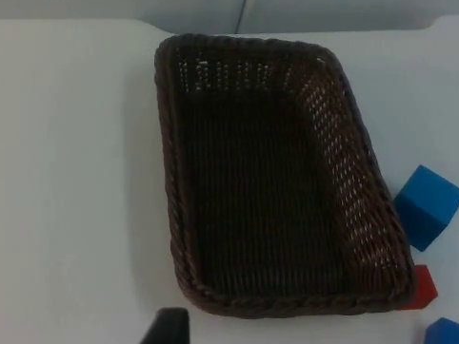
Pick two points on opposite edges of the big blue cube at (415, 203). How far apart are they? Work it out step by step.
Actual span ~ 4.9 cm
Opposite edges: (399, 192), (447, 224)
Span in pixels = sqrt((447 - 399)**2 + (224 - 192)**2) = 58 px
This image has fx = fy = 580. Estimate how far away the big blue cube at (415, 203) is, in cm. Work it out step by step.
Depth = focal length * actual span / span in pixels = 580 * 4.9 / 58 = 49.0 cm
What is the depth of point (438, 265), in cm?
55.0
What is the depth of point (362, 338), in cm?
49.1
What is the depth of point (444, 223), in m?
0.518
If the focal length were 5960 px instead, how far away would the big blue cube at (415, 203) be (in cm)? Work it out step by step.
Depth = focal length * actual span / span in pixels = 5960 * 4.9 / 58 = 503.5 cm
